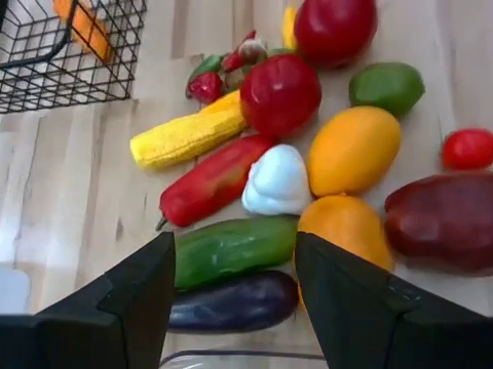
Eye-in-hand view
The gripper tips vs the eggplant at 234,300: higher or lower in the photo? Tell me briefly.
The gripper tips are higher in the photo.
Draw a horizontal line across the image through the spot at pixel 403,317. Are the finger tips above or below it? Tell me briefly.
In the image, the finger tips are above the spot at pixel 403,317.
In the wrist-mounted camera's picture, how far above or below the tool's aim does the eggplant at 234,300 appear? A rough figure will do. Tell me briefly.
111 mm down in the tool frame.
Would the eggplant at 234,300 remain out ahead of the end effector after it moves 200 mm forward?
no
